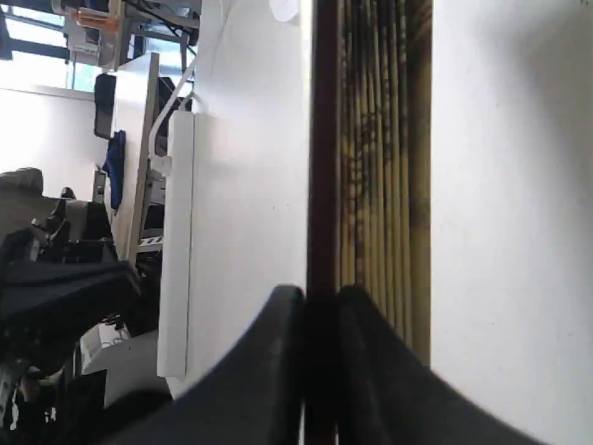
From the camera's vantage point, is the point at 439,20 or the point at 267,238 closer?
the point at 439,20

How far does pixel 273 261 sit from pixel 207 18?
1.523 feet

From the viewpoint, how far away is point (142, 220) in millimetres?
1698

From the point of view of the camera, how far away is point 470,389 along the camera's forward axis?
26.5 cm

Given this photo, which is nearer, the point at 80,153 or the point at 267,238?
the point at 267,238

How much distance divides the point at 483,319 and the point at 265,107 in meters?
0.36

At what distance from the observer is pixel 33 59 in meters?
3.73

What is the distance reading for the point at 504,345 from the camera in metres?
0.24

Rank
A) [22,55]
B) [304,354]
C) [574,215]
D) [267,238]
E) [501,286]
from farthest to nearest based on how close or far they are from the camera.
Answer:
[22,55]
[267,238]
[501,286]
[574,215]
[304,354]

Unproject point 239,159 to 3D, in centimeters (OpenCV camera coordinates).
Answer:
(-6.5, -7.1, 63.8)

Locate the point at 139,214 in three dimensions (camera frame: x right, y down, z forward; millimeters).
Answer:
(-462, -24, 1686)

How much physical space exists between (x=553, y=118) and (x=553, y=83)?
0.01 metres

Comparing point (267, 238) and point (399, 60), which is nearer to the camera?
point (399, 60)

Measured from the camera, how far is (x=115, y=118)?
93.82 inches

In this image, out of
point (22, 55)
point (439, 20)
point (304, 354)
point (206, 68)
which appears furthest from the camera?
point (22, 55)

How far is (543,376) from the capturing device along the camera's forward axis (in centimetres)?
22.5

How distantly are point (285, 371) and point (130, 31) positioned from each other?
320.0 cm

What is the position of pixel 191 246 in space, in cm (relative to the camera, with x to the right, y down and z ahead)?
(-15.5, 3.5, 84.9)

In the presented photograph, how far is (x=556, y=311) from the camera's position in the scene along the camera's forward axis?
0.22 metres

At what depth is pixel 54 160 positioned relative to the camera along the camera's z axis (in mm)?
3430

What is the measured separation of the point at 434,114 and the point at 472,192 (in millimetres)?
53

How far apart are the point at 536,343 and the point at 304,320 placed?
0.512 ft

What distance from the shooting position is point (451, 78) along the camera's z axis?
10.98 inches
